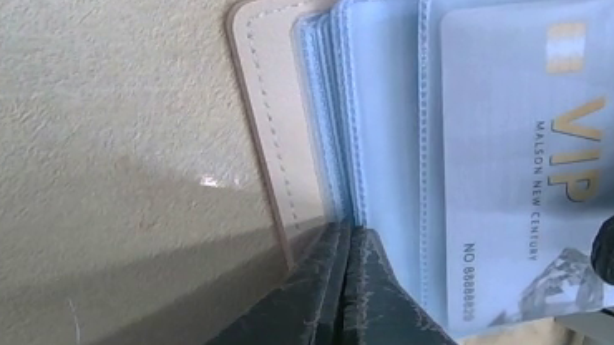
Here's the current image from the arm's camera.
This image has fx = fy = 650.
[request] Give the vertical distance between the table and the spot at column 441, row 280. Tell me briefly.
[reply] It's 0.6 inches up.
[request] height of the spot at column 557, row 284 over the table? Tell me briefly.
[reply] It's 1.3 inches up.
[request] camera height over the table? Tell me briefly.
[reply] The camera is at 4.5 inches.
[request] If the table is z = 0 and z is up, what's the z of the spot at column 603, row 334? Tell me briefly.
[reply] It's 0.7 inches up.
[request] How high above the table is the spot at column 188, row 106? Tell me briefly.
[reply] Its height is 0.0 inches.
